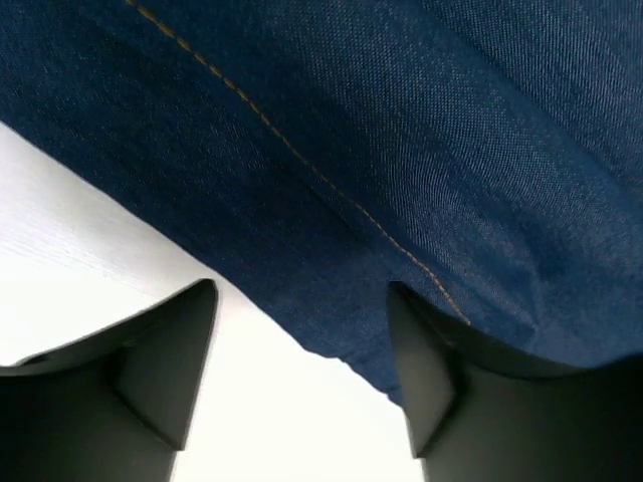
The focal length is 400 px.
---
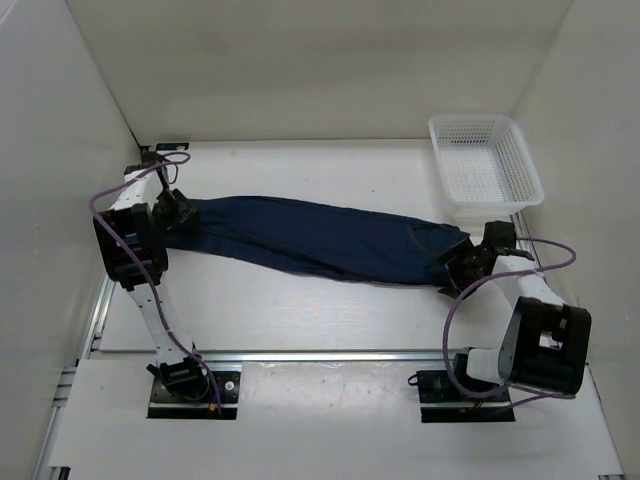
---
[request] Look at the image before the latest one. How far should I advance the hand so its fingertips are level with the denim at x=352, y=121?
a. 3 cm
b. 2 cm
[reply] a
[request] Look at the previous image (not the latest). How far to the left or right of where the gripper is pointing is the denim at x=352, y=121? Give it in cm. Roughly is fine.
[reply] Right 2 cm.
